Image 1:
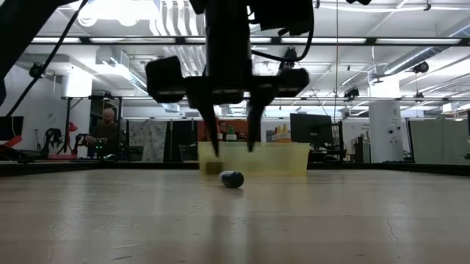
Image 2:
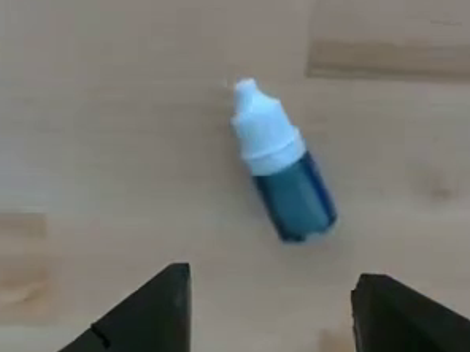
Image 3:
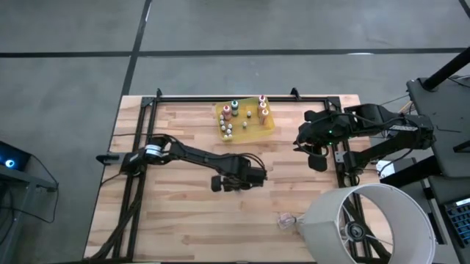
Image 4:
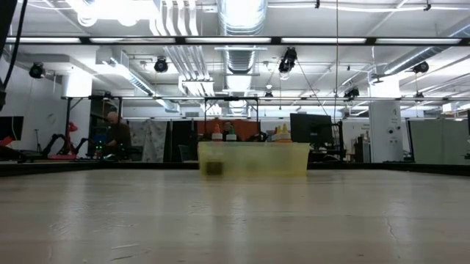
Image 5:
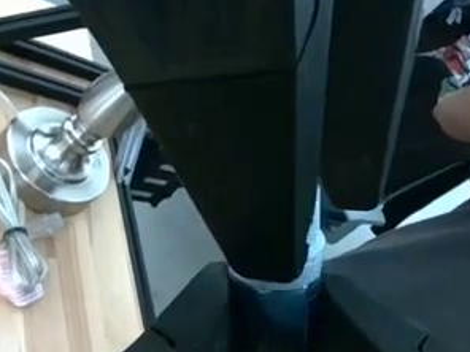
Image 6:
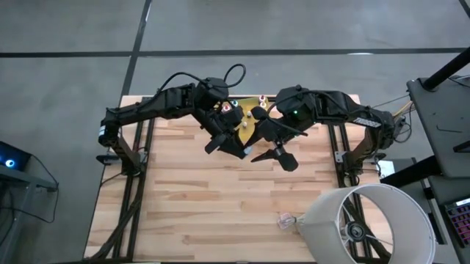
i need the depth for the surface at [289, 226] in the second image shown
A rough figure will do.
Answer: I'd estimate 15 cm.
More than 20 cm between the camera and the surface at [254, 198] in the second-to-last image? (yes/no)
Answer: No.
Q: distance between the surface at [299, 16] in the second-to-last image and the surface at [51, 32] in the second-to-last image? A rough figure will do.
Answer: Around 56 cm.
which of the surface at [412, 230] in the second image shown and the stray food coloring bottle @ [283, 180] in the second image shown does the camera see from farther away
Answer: Looks like the surface at [412, 230] in the second image shown.
